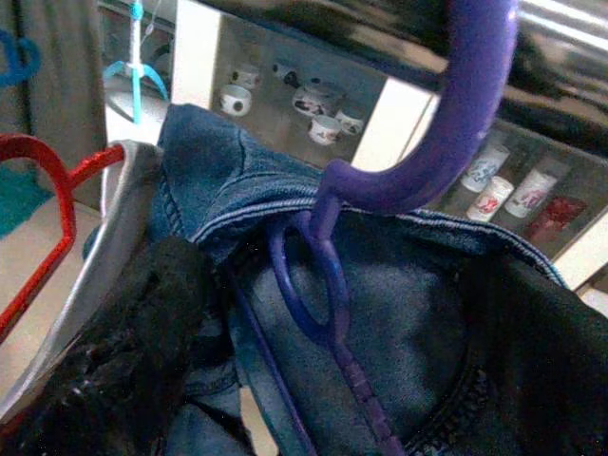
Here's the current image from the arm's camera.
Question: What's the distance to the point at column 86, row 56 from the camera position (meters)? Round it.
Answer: 0.88m.

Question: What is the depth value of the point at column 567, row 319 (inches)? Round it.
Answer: 3in.

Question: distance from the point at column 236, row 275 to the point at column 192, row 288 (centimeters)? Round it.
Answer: 3cm.

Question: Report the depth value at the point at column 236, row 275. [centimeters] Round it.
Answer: 11cm.

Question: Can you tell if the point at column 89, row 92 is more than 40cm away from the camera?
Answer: Yep.

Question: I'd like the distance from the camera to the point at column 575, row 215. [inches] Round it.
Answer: 23in.

